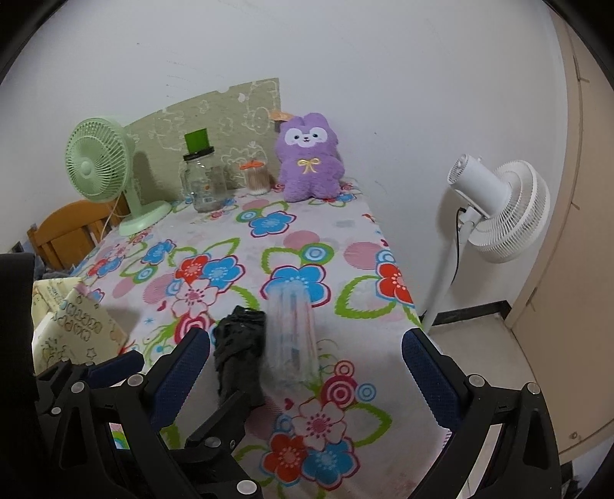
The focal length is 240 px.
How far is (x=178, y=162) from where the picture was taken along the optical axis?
0.559 m

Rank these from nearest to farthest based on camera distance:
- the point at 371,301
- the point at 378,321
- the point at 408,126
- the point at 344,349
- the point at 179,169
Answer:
the point at 344,349 → the point at 378,321 → the point at 371,301 → the point at 408,126 → the point at 179,169

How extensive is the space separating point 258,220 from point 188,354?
1.184 ft

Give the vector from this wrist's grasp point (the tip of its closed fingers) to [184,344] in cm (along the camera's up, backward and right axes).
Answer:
(0.1, 4.0, -5.3)

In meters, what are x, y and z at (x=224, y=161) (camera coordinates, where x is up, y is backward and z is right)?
(0.272, -0.567, -0.215)

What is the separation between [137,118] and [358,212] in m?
0.671

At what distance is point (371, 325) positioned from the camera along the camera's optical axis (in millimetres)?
216

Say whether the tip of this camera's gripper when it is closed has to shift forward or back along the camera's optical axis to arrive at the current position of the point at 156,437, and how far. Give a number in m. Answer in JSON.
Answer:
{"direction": "back", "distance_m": 0.087}

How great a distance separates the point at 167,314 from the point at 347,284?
0.222m

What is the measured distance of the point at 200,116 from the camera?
48.6 cm

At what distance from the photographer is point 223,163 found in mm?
570

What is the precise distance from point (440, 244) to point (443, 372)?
767 millimetres

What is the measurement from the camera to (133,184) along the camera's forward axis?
47.9 cm

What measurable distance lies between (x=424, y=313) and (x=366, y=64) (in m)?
0.934

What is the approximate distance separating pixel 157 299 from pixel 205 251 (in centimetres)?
11.4

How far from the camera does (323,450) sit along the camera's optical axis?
0.422 ft

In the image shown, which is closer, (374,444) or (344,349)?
(374,444)

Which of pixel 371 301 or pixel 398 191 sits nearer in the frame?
pixel 371 301

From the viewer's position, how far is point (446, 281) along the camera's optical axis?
62.2cm

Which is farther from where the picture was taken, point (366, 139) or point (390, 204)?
point (390, 204)

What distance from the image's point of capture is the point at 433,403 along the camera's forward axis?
0.070 m

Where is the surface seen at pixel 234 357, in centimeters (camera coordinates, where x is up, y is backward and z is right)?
(-7.1, -16.2, -5.3)

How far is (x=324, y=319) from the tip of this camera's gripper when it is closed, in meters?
0.103

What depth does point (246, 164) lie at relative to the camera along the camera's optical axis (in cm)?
48.5

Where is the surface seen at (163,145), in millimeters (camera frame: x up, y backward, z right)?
(334, -525, -403)

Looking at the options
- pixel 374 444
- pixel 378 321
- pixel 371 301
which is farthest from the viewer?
pixel 371 301

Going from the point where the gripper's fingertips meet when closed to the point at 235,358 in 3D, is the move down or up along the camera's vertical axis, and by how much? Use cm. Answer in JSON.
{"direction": "down", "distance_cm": 3.5}
